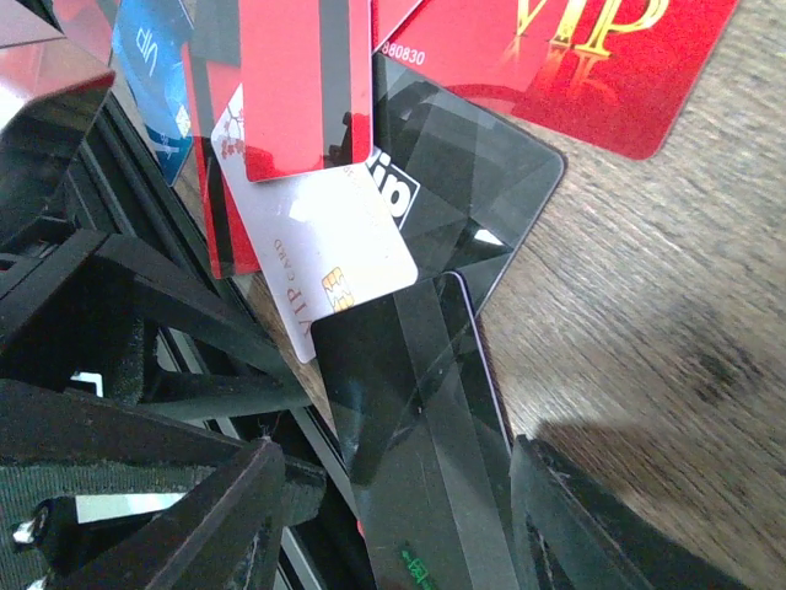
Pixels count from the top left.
> From the viewpoint of someone looking out from the camera, is the red credit card near (602, 73) on their right or left?
right
> In a mirror-image copy of the picture, is the red credit card near (602, 73) farther right than the blue VIP credit card near (154, 30)?
no
> Which side border of the image, right or left, has more space between it and the blue VIP credit card near (154, 30)?
right
> Switching sharp focus from the red credit card near (602, 73) to the blue VIP credit card near (154, 30), should the focus distance move farther or nearer?
farther
